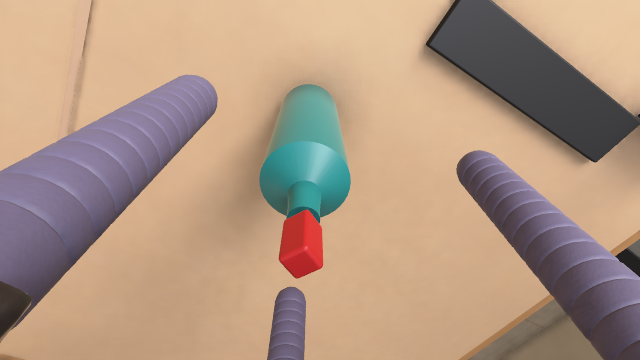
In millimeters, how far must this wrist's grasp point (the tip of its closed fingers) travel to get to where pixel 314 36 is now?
169

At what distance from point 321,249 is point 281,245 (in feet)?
0.055

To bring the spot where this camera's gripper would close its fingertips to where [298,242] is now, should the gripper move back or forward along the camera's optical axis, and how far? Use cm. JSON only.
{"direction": "back", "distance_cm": 2.1}

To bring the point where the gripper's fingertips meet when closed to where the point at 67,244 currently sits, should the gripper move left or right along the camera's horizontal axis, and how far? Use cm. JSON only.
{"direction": "left", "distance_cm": 3.8}

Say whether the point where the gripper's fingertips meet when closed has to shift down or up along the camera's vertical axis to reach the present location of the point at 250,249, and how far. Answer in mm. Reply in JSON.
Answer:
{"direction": "down", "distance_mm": 78}

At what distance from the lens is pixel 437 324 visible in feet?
1.480

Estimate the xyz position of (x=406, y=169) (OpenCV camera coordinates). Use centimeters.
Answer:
(9.1, -1.1, 31.8)

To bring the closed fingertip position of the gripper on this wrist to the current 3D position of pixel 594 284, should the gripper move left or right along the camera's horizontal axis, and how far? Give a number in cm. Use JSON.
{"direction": "right", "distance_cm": 6.0}

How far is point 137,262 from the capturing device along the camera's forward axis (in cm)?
37.9

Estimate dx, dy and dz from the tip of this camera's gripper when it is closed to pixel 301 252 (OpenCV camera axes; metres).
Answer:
(-0.008, 0.021, -0.025)

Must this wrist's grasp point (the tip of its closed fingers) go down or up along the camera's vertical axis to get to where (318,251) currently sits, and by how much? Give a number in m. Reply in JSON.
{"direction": "down", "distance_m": 0.022}

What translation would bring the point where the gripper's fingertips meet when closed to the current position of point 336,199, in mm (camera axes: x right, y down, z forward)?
(8, 4, 33)

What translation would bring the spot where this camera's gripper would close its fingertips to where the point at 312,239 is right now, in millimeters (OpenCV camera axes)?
(-4, 17, -18)

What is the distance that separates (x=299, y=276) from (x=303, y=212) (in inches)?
1.08

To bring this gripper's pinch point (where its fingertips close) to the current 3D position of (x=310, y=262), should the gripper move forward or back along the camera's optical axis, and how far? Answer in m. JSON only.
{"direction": "back", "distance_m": 0.022}

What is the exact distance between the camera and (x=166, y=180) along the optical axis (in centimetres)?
32.0

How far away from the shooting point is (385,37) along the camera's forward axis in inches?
10.00

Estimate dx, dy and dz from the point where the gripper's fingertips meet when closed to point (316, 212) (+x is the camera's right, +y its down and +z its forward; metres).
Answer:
(-0.003, 0.008, 0.001)

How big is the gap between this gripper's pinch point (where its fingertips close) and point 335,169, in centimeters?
2.8

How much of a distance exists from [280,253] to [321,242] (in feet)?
0.064
